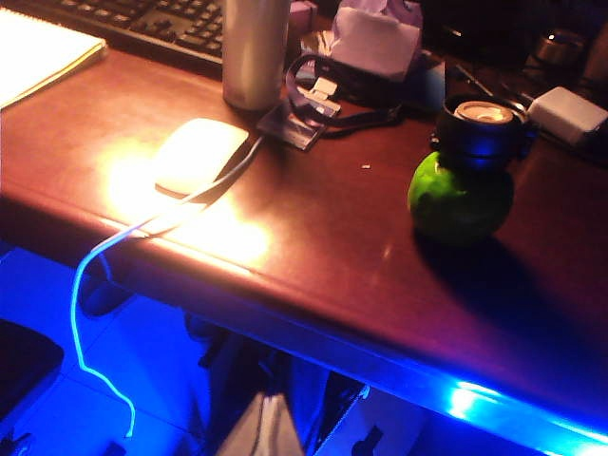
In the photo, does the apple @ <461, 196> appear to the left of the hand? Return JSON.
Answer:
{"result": false}
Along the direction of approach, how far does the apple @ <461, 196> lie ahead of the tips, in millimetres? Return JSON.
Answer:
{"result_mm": 232}
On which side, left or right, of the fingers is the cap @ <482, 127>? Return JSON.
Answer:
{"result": "right"}
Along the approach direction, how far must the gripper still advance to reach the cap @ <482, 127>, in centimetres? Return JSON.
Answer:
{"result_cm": 23.5}
